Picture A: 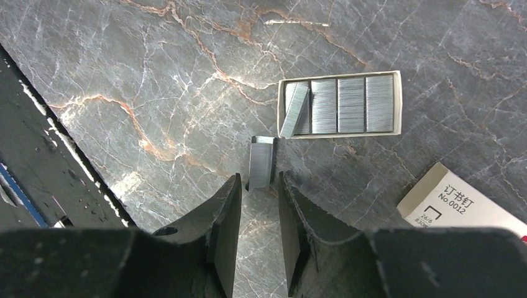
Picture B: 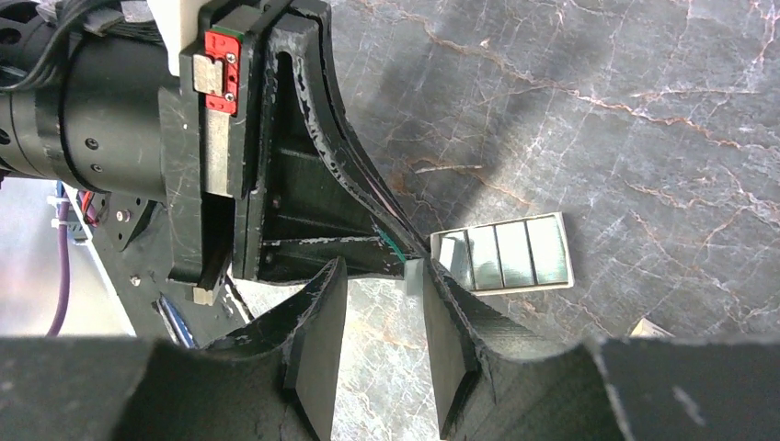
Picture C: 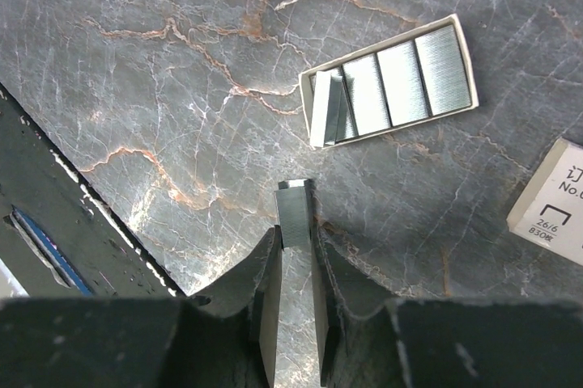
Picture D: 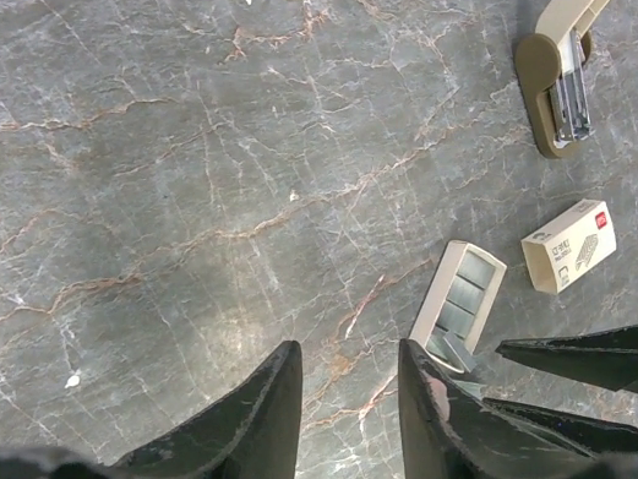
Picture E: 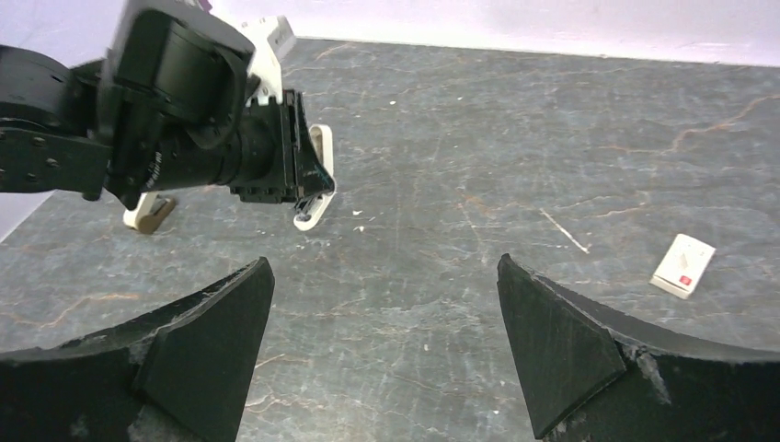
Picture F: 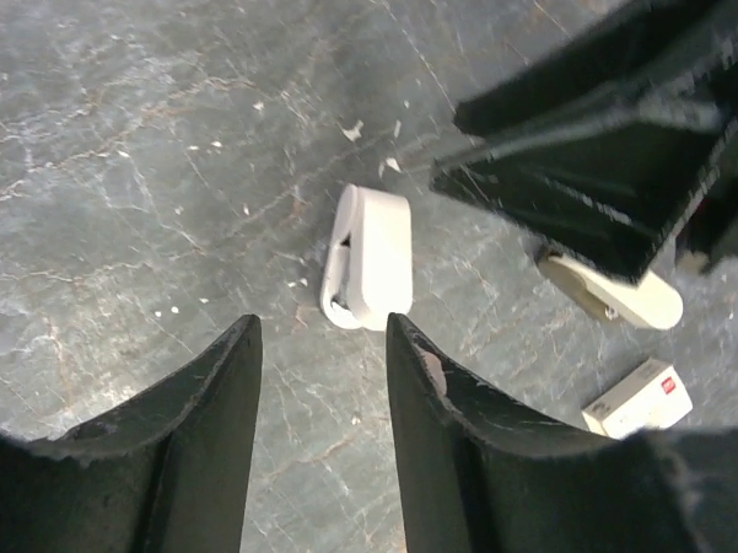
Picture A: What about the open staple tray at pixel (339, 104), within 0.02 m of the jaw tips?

No.

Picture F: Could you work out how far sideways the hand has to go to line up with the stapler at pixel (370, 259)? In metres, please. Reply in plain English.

The left/right displacement of the stapler at pixel (370, 259) relative to the tool tip is 0.020 m right.

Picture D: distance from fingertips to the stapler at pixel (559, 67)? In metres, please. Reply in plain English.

The distance separating the stapler at pixel (559, 67) from the fingertips is 0.184 m.

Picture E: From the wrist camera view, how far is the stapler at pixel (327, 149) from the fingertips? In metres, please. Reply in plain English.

The stapler at pixel (327, 149) sits 0.311 m from the gripper's fingertips.

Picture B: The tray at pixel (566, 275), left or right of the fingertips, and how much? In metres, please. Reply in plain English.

The TCP must translate sideways to align with the tray at pixel (566, 275), by 0.073 m right.

